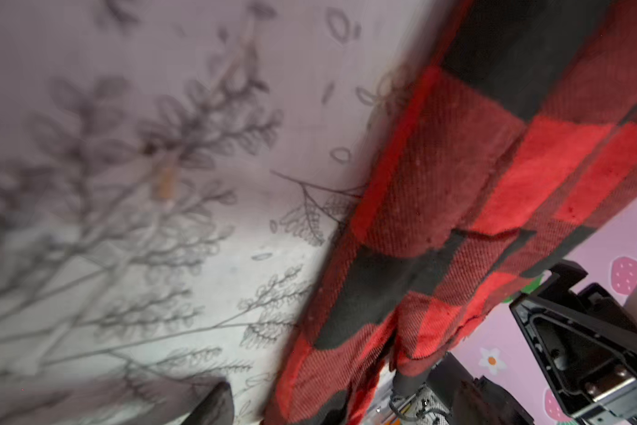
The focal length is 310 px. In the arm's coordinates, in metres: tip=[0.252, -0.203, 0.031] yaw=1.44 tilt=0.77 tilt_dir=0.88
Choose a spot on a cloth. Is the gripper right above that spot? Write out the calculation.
Cloth: at (612, 42)
Spot straight below the gripper: (315, 358)
Error right in the picture ~ 0.064 m
Error up in the picture ~ 0.082 m
Picture right, in the arm's axes = (cos(yaw), sin(yaw)) = (cos(1.44), sin(1.44)) = (0.130, 0.991)
Picture up, in the arm's axes = (-sin(yaw), cos(yaw)) = (-0.991, 0.130)
Move = error right * picture right + error up * picture up = 0.064 * (0.130, 0.991) + 0.082 * (-0.991, 0.130) = (-0.073, 0.074) m
New position = tip + move = (0.252, -0.203) + (-0.073, 0.074) = (0.179, -0.129) m
Distance to move = sqrt((-0.073)**2 + 0.074**2) = 0.104 m
Lined up (within 0.02 m)? 0.104 >= 0.02, so no
